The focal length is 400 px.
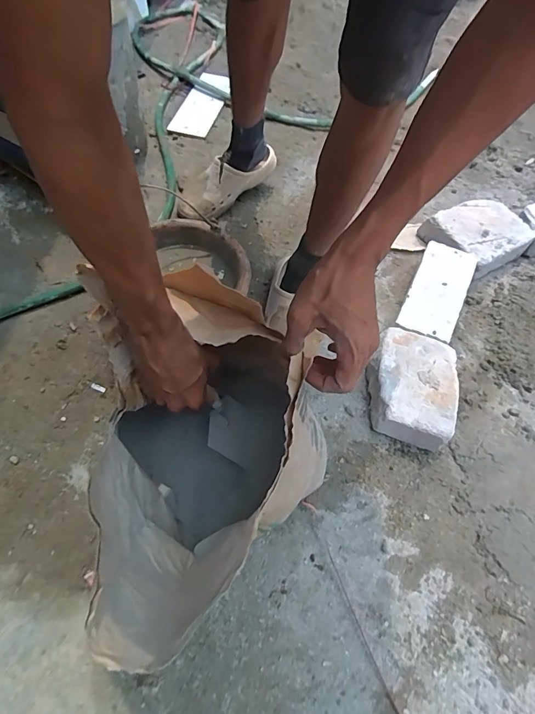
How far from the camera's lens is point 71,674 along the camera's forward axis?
0.51 meters

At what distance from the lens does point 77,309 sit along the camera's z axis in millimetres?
816

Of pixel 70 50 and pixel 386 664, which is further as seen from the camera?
pixel 386 664

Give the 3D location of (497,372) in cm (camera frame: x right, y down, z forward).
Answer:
(47.1, 3.2, 80.9)

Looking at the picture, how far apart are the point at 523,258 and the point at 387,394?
0.57 metres

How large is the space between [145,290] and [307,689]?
0.55 metres

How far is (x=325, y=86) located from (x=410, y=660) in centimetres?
153.7

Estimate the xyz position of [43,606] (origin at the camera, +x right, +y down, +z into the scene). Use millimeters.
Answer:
(-311, 346, 549)

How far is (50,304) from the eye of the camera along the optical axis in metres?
0.81

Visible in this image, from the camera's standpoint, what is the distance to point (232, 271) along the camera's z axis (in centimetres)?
70.6

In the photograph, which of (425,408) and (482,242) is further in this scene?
(482,242)

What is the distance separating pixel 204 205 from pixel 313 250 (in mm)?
350

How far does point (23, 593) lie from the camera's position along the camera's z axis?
0.56 meters

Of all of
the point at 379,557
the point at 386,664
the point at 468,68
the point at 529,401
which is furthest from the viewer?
the point at 529,401

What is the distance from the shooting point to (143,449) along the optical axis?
593 millimetres

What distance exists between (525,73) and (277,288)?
562 mm

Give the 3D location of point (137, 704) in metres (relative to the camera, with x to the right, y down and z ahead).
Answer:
(-0.165, 0.442, 0.505)

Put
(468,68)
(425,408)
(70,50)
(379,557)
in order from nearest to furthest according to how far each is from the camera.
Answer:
(70,50), (468,68), (379,557), (425,408)

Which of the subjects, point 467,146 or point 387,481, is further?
point 387,481

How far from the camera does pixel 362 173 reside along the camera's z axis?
0.57 m

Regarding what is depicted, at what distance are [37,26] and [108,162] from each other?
0.09 meters

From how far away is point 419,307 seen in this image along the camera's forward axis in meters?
0.80

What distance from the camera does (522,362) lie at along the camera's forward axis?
32.16 inches
